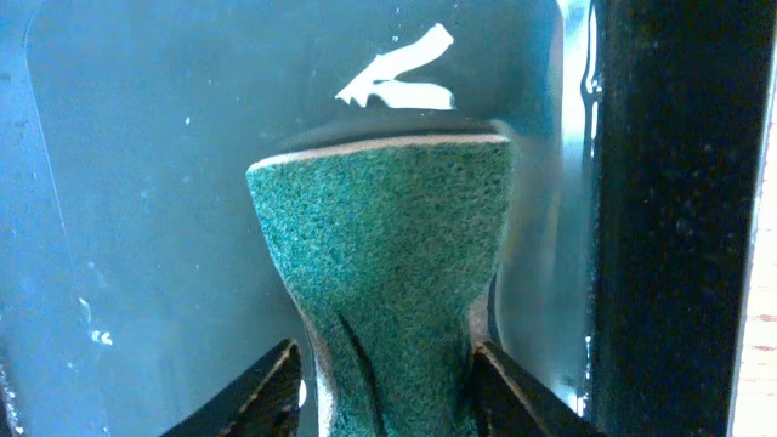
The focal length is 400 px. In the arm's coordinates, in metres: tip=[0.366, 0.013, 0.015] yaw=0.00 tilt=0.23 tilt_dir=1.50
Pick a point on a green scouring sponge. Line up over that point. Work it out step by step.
Green scouring sponge: pixel (389, 231)
Where the gripper would land: (384, 361)
Error right in the picture ≈ 0.000 m
Error up in the picture ≈ 0.035 m
Picture right, in the arm's axes = (cos(yaw), sin(yaw)) = (cos(0.00), sin(0.00)) = (1.000, 0.000)
Picture up, in the arm's axes = (-sin(yaw), cos(yaw)) = (0.000, 1.000)
Move = error right * picture right + error up * picture up = 0.000 * (1.000, 0.000) + 0.035 * (0.000, 1.000) = (0.000, 0.035) m
Target = tip + move = (0.366, 0.013) + (0.000, 0.035) = (0.366, 0.048) m
Distance to move = sqrt(0.000^2 + 0.035^2) = 0.035 m
Lined up before moving (within 0.02 m)? 0.035 >= 0.02, so no
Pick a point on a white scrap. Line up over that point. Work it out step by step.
White scrap: pixel (395, 71)
Where the gripper would land: (384, 361)
Error right in the picture ≈ 0.002 m
Error up in the picture ≈ 0.070 m
Picture right, in the arm's axes = (cos(yaw), sin(yaw)) = (cos(0.00), sin(0.00)) = (1.000, 0.000)
Picture up, in the arm's axes = (-sin(yaw), cos(yaw)) = (0.000, 1.000)
Move = error right * picture right + error up * picture up = 0.002 * (1.000, 0.000) + 0.070 * (0.000, 1.000) = (0.002, 0.070) m
Target = tip + move = (0.366, 0.013) + (0.002, 0.070) = (0.368, 0.083) m
Distance to move = sqrt(0.002^2 + 0.070^2) = 0.070 m
Lined up before moving (within 0.02 m)? 0.070 >= 0.02, so no
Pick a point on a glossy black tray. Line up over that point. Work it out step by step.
Glossy black tray: pixel (145, 182)
Where the gripper would land: (384, 361)
Error right in the picture ≈ -0.065 m
Error up in the picture ≈ 0.041 m
Picture right, in the arm's axes = (cos(yaw), sin(yaw)) = (cos(0.00), sin(0.00)) = (1.000, 0.000)
Picture up, in the arm's axes = (-sin(yaw), cos(yaw)) = (0.000, 1.000)
Move = error right * picture right + error up * picture up = -0.065 * (1.000, 0.000) + 0.041 * (0.000, 1.000) = (-0.065, 0.041) m
Target = tip + move = (0.366, 0.013) + (-0.065, 0.041) = (0.301, 0.054) m
Distance to move = sqrt((-0.065)^2 + 0.041^2) = 0.077 m
Lined up before moving (within 0.02 m)? 0.077 >= 0.02, so no
